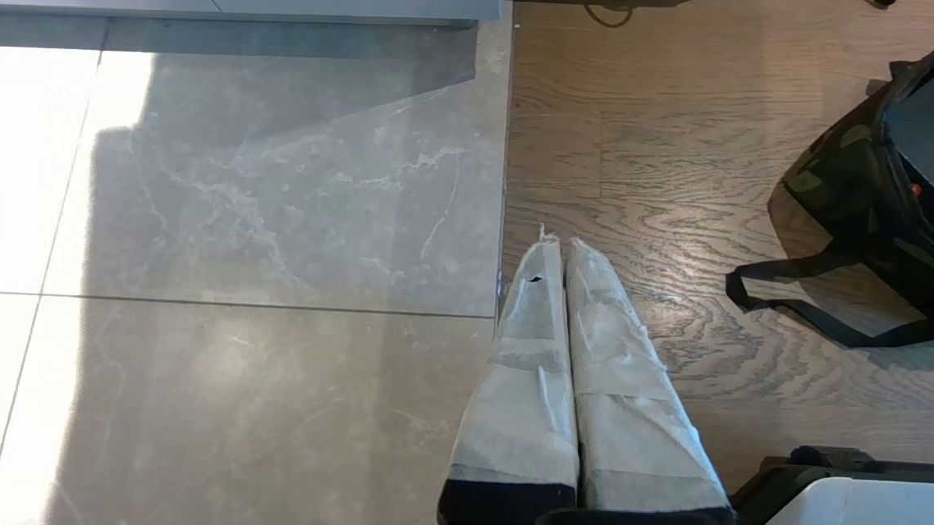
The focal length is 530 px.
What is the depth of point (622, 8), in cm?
77.0
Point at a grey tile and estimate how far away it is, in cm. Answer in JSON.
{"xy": [290, 175], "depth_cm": 71.3}
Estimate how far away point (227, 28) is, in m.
0.766
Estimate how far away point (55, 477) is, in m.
0.639
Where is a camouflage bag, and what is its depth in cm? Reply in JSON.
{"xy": [848, 182], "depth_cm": 59.6}
